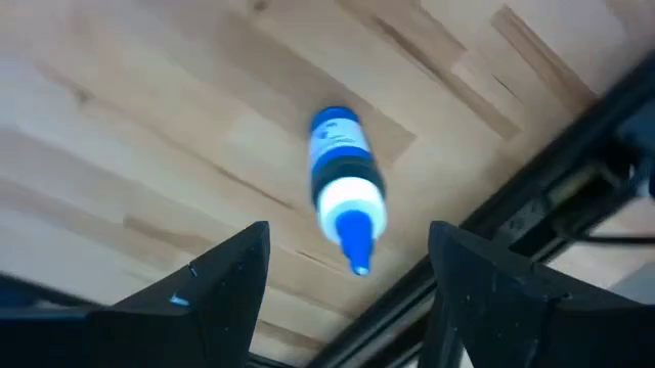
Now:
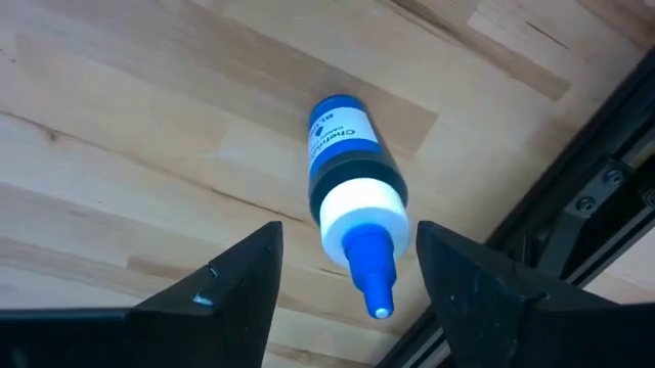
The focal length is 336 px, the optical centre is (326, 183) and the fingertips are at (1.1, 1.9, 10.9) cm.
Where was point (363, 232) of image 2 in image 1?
[352, 216]
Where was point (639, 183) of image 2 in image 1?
[556, 216]
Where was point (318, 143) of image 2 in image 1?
[323, 145]
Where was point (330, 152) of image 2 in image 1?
[332, 154]
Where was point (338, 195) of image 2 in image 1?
[335, 187]
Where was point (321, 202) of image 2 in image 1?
[320, 191]
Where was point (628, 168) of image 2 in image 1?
[551, 203]
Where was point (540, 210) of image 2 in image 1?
[484, 225]
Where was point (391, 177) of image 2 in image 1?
[377, 180]
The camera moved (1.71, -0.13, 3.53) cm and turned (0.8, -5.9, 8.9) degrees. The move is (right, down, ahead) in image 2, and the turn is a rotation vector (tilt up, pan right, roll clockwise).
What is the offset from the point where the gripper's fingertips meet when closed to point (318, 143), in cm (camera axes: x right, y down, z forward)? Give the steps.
Match in image 1: (323, 145)
Lens distortion: small
With the camera's turn undone = (323, 145) rotated by (-0.8, 5.9, -8.9) degrees = (352, 148)
Parallax in x = 352 - 318 = 34 px
Pixels from centre = 352 - 326 = 26 px
Depth = (focal length × move right - pixels from centre × move ahead) / parallax = (336 × 1.71 - 26 × 3.53) / 34 = (574.56 - 91.78) / 34 = 482.78 / 34 = 14.2 cm
Right of the camera = (x - centre x) × depth / focal length = (318 - 326) × 14.2 / 336 = -0.3 cm
Down from the camera = (y - centre y) × depth / focal length = (143 - 183) × 14.2 / 336 = -1.7 cm
From the fingertips = (right, down, depth) - fingertips = (-0.3, -1.7, 14.2) - (1.1, 1.9, 10.9) = (-1.4, -3.6, 3.3) cm
Between the fingers? no
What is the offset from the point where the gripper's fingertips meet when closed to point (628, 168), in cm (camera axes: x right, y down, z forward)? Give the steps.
Match in image 1: (551, 203)
Lens distortion: small
With the camera's turn undone = (551, 203) rotated by (-0.8, 5.9, -8.9) degrees = (606, 169)
Parallax in x = 606 - 628 = -22 px
Pixels from centre = 606 - 326 = 280 px
Depth = (focal length × move right - pixels from centre × move ahead) / parallax = (336 × 1.71 - 280 × 3.53) / (-22) = (574.56 - 988.4) / (-22) = -413.84 / (-22) = 18.8 cm
Right of the camera ≈ 17.2 cm
Down from the camera ≈ -0.8 cm
From the fingertips = (right, down, depth) - fingertips = (17.2, -0.8, 18.8) - (1.1, 1.9, 10.9) = (16.1, -2.7, 7.9) cm
Between the fingers? no
